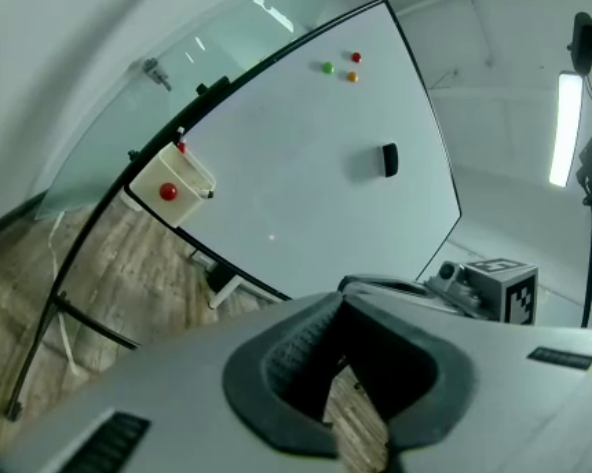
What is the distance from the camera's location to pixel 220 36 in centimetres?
80.7

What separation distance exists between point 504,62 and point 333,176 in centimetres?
244.8

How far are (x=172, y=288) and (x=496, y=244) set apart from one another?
12.270ft

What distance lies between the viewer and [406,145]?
1.959 feet

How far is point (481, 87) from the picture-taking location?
1347 mm

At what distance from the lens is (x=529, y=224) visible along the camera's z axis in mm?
1740

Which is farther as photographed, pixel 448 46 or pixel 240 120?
pixel 448 46

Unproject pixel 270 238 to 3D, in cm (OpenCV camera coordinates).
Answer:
(-6.8, 0.6, 57.1)

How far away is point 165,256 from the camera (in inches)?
68.91

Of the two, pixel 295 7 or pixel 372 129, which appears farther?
pixel 295 7

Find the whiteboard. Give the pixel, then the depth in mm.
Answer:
(304, 157), 502 mm

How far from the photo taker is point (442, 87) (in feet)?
5.820

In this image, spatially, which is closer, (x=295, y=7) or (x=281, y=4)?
(x=281, y=4)

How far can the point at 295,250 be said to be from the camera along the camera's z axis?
0.618 metres

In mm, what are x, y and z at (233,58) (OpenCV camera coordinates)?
(-459, -1079, 1020)

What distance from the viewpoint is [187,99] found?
106.3cm

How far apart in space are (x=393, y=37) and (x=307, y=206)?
1.963 ft

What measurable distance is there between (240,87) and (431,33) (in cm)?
265.3
